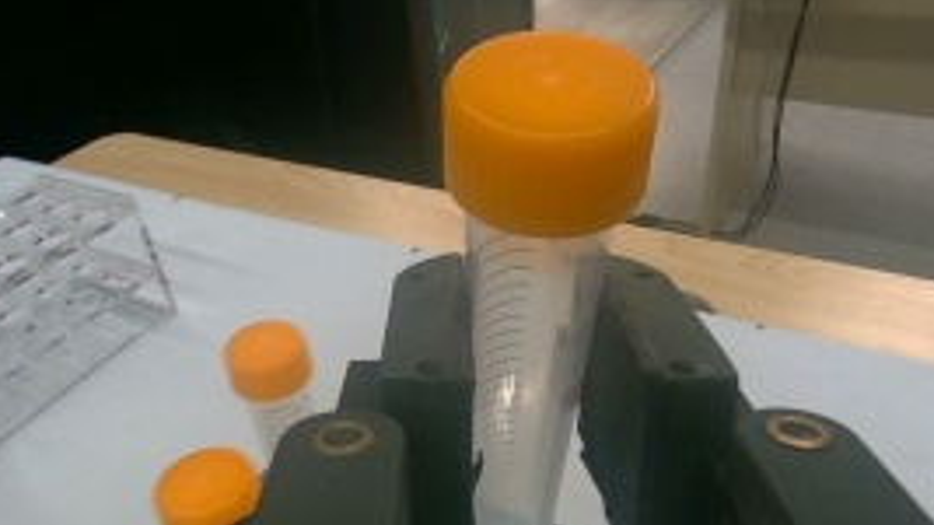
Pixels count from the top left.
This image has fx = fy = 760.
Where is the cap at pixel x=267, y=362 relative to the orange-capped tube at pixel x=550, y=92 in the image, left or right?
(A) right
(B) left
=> B
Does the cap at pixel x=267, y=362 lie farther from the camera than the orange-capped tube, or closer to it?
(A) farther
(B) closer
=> A
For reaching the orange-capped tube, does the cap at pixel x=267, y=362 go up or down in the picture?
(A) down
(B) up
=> B
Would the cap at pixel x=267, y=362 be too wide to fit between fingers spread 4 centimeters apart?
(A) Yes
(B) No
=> B
